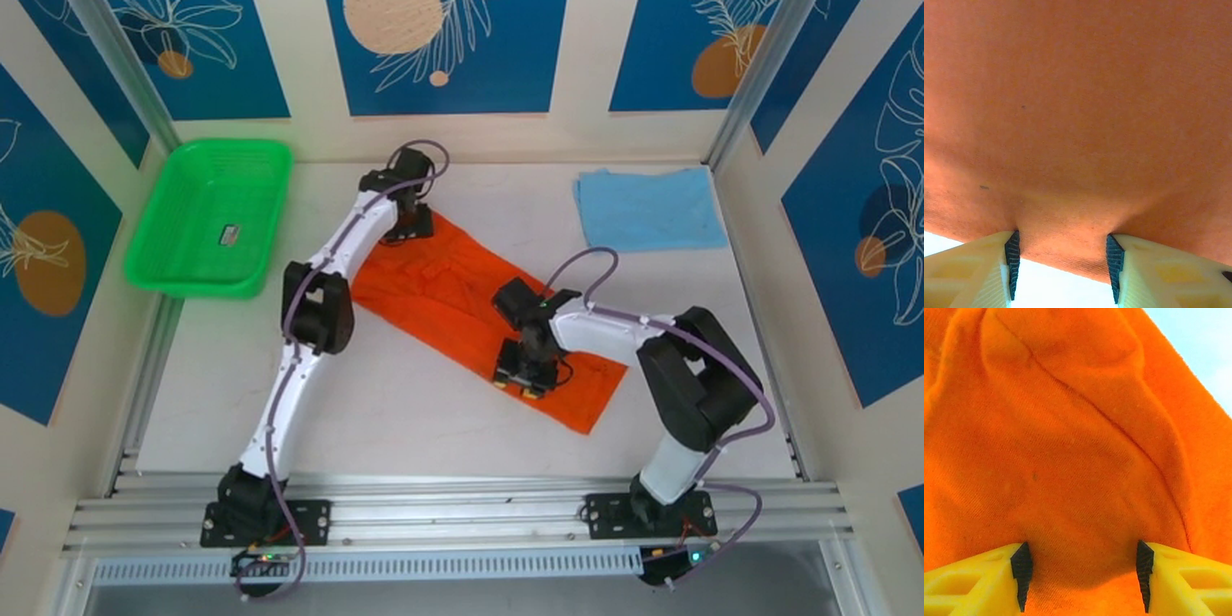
What left/right and up/down correction puts the orange hem at column 1064, row 262 dead ahead of the jaws?
Left 0mm, down 8mm
